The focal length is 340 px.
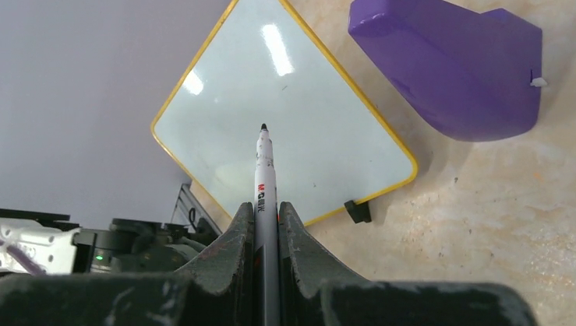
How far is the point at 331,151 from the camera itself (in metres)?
0.411

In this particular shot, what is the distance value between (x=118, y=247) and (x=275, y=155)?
22.4 centimetres

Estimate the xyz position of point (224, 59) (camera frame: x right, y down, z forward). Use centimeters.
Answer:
(-7.8, -12.6, 40.8)

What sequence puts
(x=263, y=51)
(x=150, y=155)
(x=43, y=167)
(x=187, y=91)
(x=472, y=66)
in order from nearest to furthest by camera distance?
(x=472, y=66) < (x=263, y=51) < (x=187, y=91) < (x=43, y=167) < (x=150, y=155)

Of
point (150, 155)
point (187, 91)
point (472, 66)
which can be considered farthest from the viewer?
point (150, 155)

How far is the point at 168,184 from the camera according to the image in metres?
1.017

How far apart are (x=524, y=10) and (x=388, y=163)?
8.09 inches

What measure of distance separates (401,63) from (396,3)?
2.00 inches

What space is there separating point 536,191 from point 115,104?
90.3 centimetres

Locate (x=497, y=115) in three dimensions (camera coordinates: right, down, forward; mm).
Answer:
(186, -42, 301)

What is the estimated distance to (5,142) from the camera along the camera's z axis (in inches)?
30.53

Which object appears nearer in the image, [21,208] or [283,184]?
[283,184]

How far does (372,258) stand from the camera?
43.9 cm

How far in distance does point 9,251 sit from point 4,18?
0.619 m

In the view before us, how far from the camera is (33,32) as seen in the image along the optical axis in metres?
0.741

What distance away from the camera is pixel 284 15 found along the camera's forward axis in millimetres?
341

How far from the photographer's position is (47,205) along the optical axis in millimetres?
861

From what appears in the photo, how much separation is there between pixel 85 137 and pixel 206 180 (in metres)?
0.497

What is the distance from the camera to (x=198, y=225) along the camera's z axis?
0.879 meters

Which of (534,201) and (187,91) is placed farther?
(187,91)

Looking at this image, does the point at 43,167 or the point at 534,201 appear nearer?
the point at 534,201

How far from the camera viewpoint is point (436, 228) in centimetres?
37.7

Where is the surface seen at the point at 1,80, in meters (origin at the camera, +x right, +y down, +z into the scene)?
(-0.648, -0.187, 0.738)
